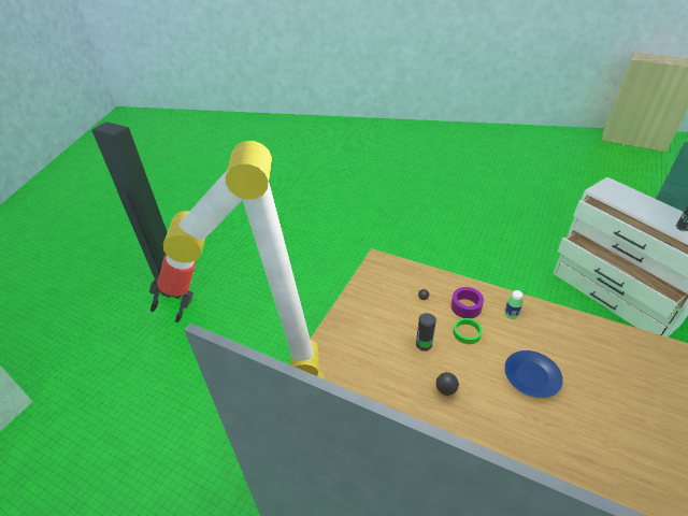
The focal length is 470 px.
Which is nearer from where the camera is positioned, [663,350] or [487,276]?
[663,350]

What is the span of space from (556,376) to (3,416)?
2.285 meters

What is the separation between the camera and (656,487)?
3.878 ft

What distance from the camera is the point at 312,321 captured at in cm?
250.5

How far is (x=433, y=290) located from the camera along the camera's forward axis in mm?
1708

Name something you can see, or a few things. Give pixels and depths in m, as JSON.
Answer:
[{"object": "plate", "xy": [533, 374], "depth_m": 1.430}, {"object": "can", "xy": [426, 331], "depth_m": 1.440}]

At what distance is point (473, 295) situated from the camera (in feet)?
5.386

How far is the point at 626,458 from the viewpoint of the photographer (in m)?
1.238

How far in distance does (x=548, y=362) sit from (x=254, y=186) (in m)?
1.088

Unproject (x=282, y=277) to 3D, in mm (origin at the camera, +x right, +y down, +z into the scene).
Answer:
(-141, 45, 1067)

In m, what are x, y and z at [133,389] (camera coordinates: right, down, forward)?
(-1.003, 0.628, 2.229)

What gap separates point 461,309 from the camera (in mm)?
1585

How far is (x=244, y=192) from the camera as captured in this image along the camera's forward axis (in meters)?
0.890

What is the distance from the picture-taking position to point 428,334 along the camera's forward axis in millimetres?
1450

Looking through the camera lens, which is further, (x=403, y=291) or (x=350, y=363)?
(x=403, y=291)

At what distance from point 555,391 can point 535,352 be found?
143 millimetres

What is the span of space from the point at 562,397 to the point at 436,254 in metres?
1.562

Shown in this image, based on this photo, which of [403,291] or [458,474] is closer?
[458,474]
